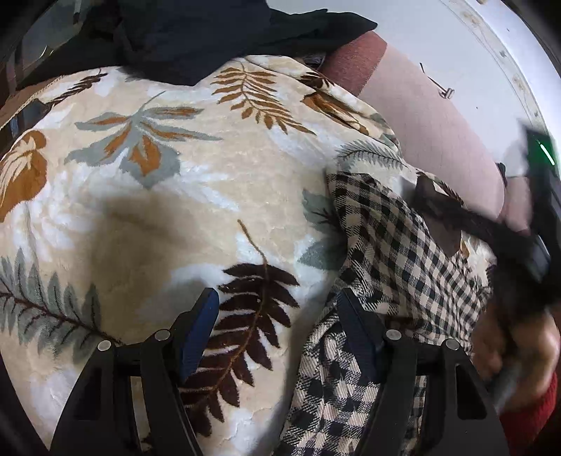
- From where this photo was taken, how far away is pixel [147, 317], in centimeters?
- Pixel [147, 317] sits about 10.8 cm away.
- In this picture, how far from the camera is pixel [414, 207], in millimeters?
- 290 mm.
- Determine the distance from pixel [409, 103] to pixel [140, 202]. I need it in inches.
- I get 21.0 in.
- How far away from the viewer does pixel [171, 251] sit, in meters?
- Around 0.127 m.
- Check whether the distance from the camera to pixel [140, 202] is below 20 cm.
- Yes.
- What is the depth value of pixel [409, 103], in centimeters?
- Roughly 35.8 cm from the viewpoint.
